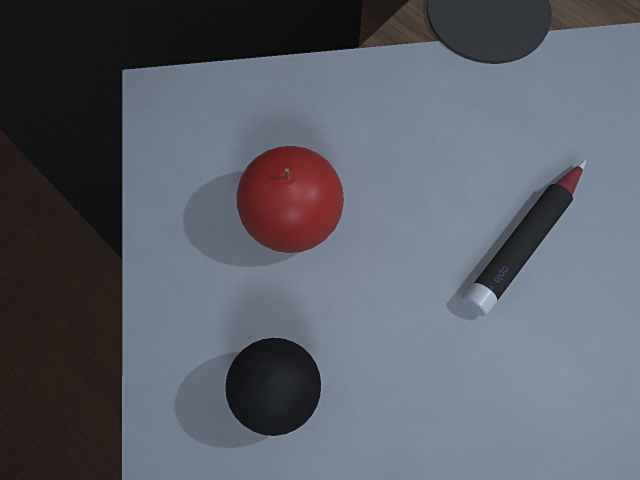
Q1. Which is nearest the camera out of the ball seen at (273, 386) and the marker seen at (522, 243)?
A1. the ball

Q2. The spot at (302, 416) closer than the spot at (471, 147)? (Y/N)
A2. Y

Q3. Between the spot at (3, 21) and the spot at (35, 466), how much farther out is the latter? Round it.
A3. about 0.60 metres

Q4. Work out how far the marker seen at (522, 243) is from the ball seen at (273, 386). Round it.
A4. about 0.19 metres

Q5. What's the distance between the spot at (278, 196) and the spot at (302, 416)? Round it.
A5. about 0.13 metres

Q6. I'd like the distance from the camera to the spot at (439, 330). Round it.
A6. about 0.41 metres

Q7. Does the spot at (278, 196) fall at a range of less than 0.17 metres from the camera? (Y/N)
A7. N

